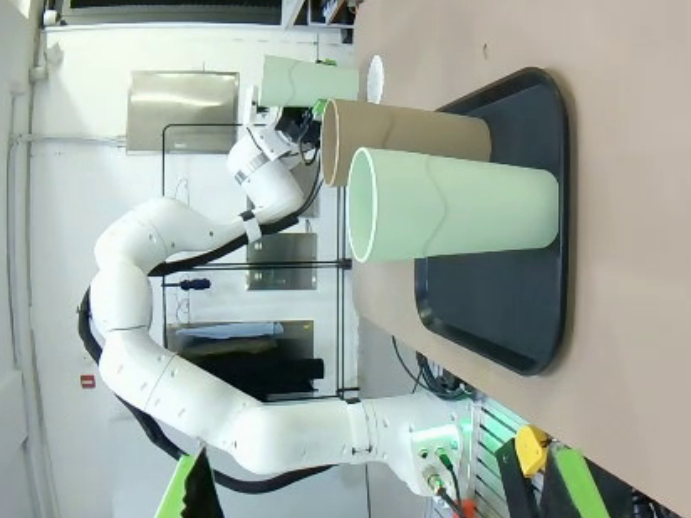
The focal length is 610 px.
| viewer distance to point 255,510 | 4.45 m. |
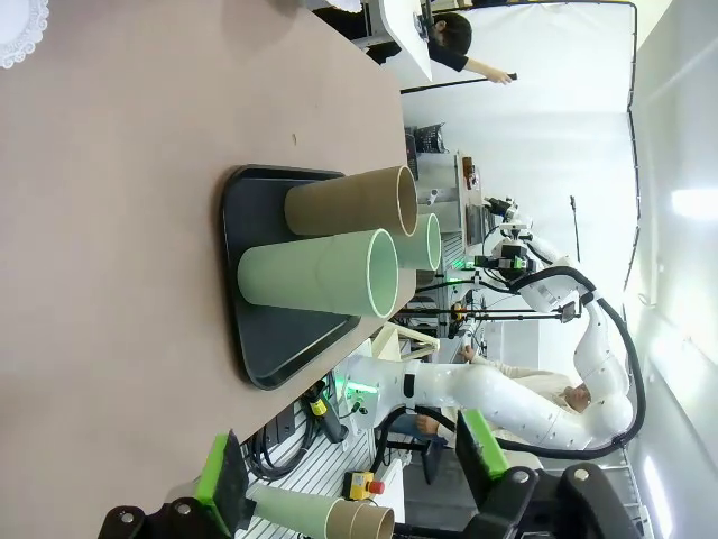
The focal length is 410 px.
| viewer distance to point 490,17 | 2.28 m. |
